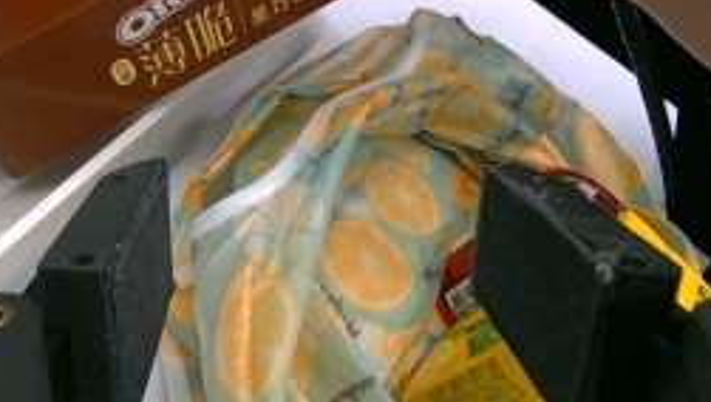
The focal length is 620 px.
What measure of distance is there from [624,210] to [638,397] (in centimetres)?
23.2

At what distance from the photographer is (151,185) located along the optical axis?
0.09 m

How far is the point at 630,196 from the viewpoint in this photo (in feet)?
1.12

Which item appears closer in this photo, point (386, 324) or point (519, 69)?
point (386, 324)

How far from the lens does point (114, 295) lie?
2.76 inches

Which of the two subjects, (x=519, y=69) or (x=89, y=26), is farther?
(x=519, y=69)

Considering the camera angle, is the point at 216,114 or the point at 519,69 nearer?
the point at 216,114

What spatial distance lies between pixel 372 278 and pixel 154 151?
0.379ft

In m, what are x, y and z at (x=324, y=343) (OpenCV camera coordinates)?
(-0.010, 0.045, 0.195)

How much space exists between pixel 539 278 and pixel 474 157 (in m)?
0.29

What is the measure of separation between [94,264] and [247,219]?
0.13 meters

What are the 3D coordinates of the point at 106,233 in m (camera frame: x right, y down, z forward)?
(-0.032, 0.004, 0.076)

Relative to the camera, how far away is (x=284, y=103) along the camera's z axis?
265mm

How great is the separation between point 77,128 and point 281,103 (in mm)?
88

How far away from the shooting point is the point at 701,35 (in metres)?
0.34

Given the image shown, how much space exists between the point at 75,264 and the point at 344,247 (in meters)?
0.23

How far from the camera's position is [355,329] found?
0.890ft

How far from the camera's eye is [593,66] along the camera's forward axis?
555 millimetres

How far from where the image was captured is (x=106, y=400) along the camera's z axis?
0.07 metres

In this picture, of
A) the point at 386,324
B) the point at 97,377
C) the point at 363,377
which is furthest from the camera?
the point at 386,324

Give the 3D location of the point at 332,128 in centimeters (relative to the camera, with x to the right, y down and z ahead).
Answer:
(-1.0, -2.8, 23.7)

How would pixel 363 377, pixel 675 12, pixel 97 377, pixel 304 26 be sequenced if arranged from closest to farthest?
pixel 97 377 → pixel 363 377 → pixel 675 12 → pixel 304 26

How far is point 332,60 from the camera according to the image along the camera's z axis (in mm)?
321
